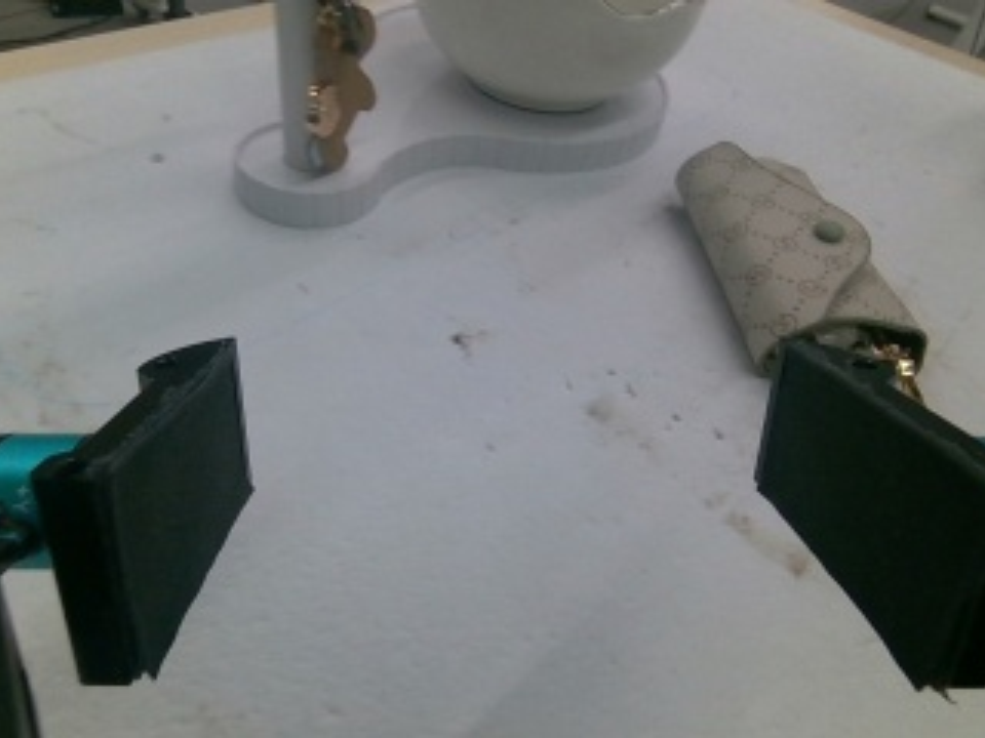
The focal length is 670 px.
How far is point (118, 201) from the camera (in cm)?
25.2
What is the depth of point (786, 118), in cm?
38.5
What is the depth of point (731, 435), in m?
0.210
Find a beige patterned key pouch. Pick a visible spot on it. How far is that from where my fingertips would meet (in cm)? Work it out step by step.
Where the fingertips would meet: pixel (500, 413), depth ≈ 11.4 cm
Beige patterned key pouch: pixel (786, 244), depth ≈ 23.6 cm
Ahead = object depth - fingertip depth = 23.6 - 11.4 = 12.2 cm
Right of the fingertips ≈ 11.2 cm
Down from the fingertips ≈ -5.2 cm
Distance = sqrt(ahead^2 + right^2 + down^2) = sqrt(12.2^2 + 11.2^2 + (-5.2)^2) = 17.4 cm
